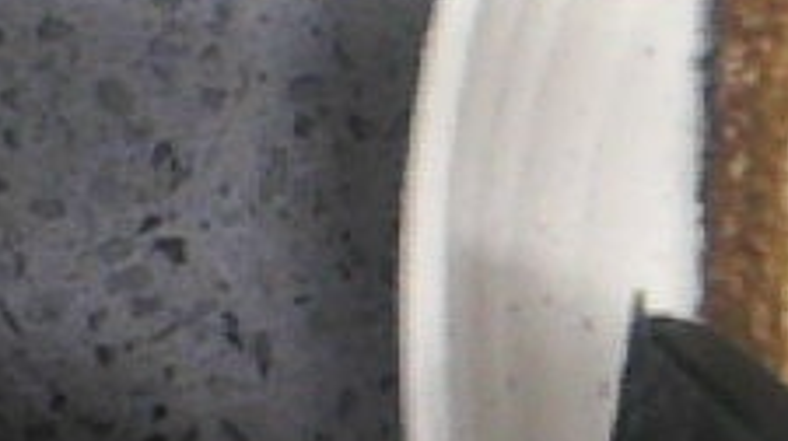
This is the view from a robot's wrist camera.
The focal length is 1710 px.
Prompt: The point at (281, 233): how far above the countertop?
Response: roughly 0 mm

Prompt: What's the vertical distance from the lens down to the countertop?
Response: roughly 144 mm

